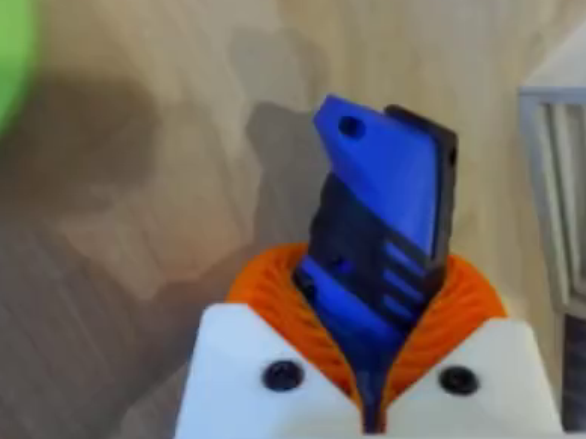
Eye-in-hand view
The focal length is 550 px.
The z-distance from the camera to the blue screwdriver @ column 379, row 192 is 16 centimetres.
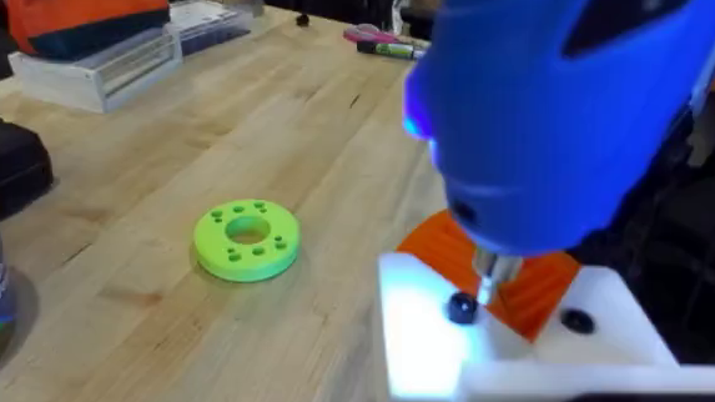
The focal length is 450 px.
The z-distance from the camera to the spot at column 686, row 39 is 8 centimetres.
